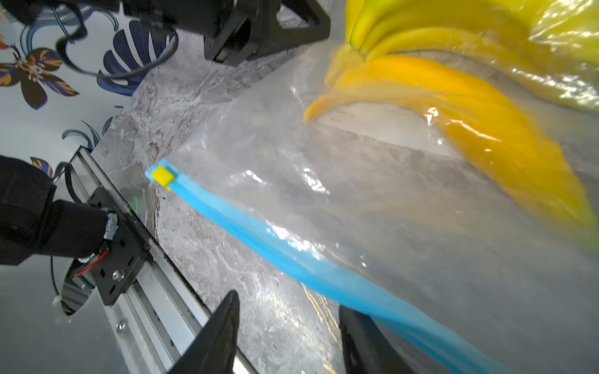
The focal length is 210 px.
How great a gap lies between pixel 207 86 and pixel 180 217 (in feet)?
0.704

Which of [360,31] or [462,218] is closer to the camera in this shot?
[462,218]

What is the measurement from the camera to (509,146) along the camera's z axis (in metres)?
0.132

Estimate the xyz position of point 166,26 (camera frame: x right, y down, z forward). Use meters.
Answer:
(-0.088, -0.104, 0.148)

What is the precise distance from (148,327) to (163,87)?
0.402m

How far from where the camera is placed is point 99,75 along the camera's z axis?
47.1cm

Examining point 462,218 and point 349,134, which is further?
point 349,134

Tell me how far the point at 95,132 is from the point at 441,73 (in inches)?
26.37

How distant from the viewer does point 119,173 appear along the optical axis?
373mm

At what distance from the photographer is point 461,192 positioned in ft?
0.493

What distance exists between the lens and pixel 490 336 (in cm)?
12.0

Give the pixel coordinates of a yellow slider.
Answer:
[162,174]

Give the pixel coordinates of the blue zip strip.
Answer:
(260, 233)

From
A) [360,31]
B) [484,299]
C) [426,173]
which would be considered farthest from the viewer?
[360,31]

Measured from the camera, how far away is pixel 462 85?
0.154 metres

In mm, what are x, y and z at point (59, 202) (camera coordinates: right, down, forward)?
(-283, 22, 256)

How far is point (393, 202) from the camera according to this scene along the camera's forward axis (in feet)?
0.545

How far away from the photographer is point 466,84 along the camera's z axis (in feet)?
0.502

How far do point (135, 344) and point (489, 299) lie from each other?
1.003 ft
